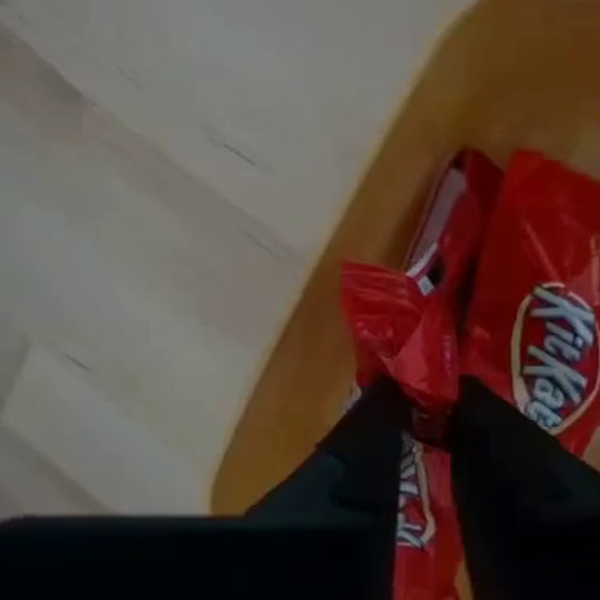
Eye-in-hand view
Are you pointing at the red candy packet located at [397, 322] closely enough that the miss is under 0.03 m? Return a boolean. True
